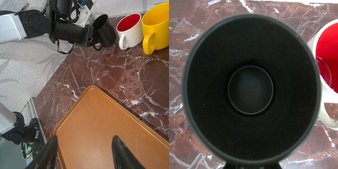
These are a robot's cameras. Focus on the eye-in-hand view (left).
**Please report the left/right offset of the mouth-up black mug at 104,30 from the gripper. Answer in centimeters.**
Right 9.4 cm.

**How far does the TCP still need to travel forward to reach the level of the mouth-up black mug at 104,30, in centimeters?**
37.8 cm.

